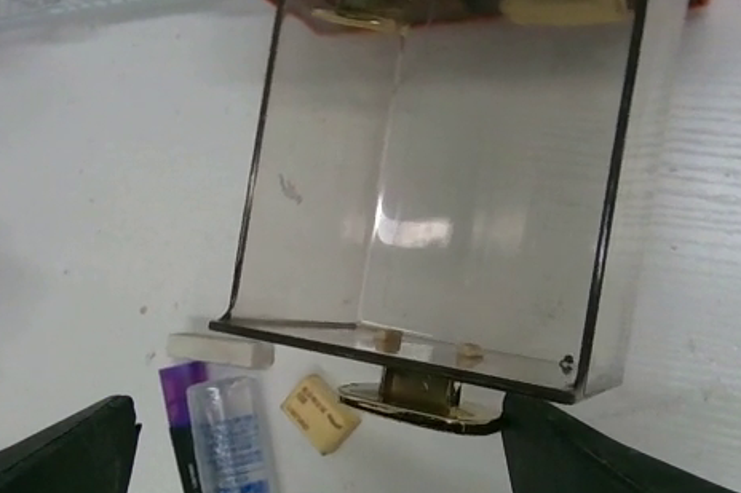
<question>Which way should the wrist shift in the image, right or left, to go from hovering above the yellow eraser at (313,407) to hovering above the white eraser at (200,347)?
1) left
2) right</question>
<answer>1)</answer>
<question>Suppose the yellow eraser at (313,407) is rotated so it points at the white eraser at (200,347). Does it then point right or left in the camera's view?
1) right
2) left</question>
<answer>2)</answer>
